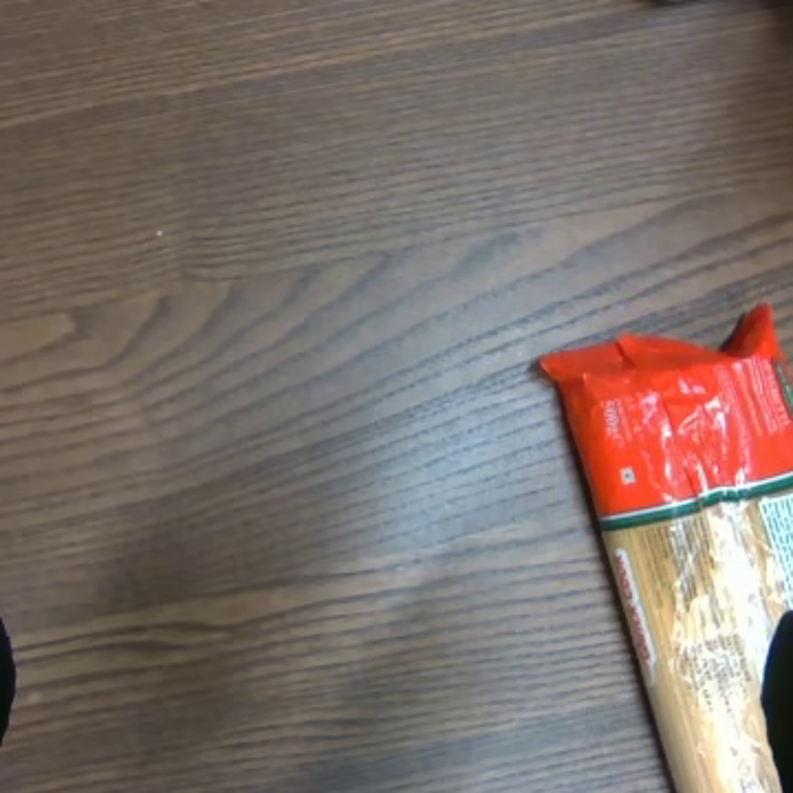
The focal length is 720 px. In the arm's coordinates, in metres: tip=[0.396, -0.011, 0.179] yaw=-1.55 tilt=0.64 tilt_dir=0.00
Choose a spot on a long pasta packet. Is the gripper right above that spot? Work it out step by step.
Long pasta packet: pixel (699, 461)
Spot straight below the gripper: (365, 573)
Error right in the picture ≈ 0.117 m
Error up in the picture ≈ 0.041 m
Picture right, in the arm's axes = (cos(yaw), sin(yaw)) = (cos(-1.55), sin(-1.55)) = (0.021, -1.000)
Picture up, in the arm's axes = (-sin(yaw), cos(yaw)) = (1.000, 0.021)
Move = error right × picture right + error up × picture up = 0.117 × (0.021, -1.000) + 0.041 × (1.000, 0.021) = (0.043, -0.116) m
Target = tip + move = (0.396, -0.011) + (0.043, -0.116) = (0.439, -0.127) m
Length of the move = √(0.043² + (-0.116)²) = 0.124 m
Lined up (within 0.02 m)? 0.124 ≥ 0.02, so no
